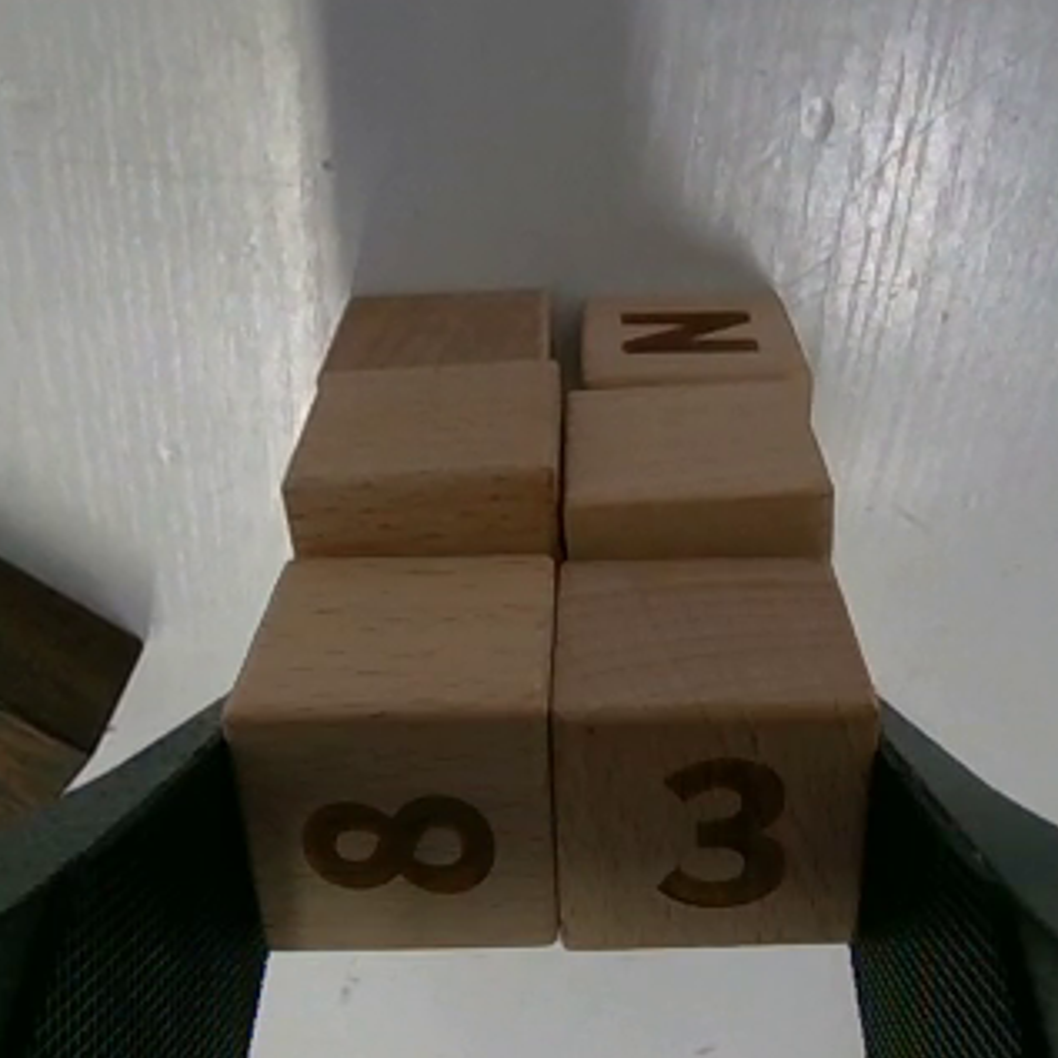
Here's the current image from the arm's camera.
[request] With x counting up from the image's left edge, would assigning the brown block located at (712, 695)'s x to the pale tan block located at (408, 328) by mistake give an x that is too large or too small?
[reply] Too large
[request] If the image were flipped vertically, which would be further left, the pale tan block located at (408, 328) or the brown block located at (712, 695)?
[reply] The pale tan block
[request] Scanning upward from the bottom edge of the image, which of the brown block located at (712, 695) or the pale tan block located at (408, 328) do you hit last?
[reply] The pale tan block
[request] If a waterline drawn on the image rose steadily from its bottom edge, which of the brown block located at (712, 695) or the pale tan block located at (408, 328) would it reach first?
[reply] The brown block
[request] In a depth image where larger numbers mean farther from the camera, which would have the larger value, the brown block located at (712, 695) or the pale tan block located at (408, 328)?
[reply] The pale tan block
